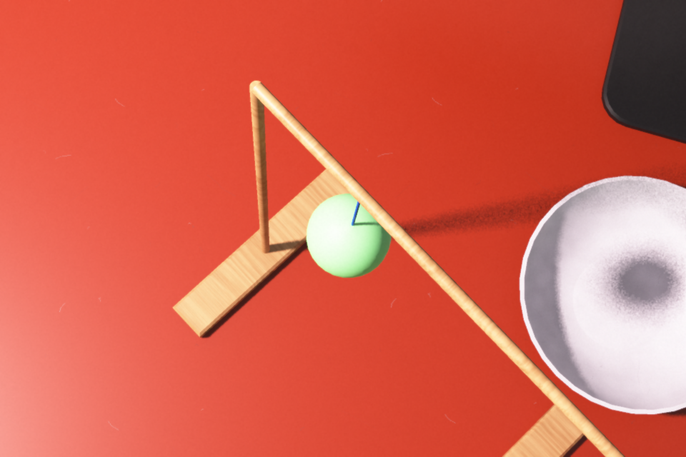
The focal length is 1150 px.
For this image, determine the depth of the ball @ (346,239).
I'd say 561 millimeters.

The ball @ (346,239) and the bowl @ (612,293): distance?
383 millimeters or so.

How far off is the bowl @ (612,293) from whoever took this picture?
I'd estimate 881 millimeters.

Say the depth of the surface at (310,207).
875 millimeters from the camera.

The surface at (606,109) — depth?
Roughly 913 millimeters.

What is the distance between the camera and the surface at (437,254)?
Approximately 885 millimeters.

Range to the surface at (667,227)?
About 878 millimeters from the camera.

